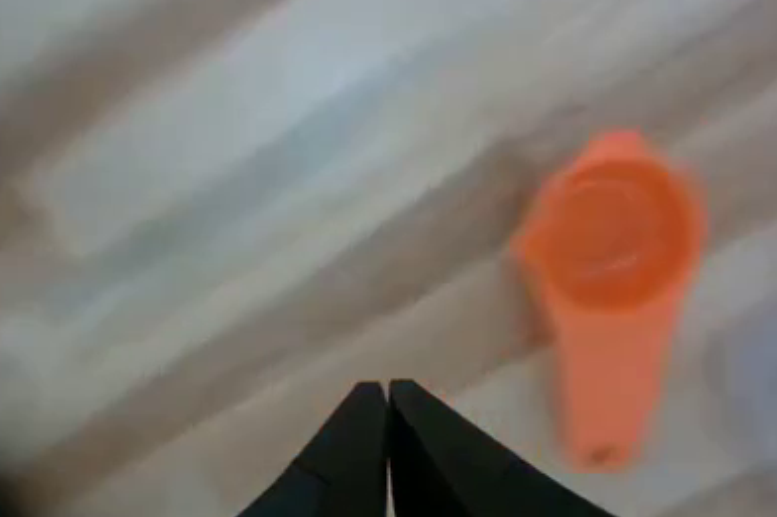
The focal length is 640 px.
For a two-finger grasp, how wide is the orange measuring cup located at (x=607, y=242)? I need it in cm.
About 6.0 cm

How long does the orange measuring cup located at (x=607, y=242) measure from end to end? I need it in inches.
About 4.5 in

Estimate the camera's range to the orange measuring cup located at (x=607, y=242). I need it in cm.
About 23.8 cm

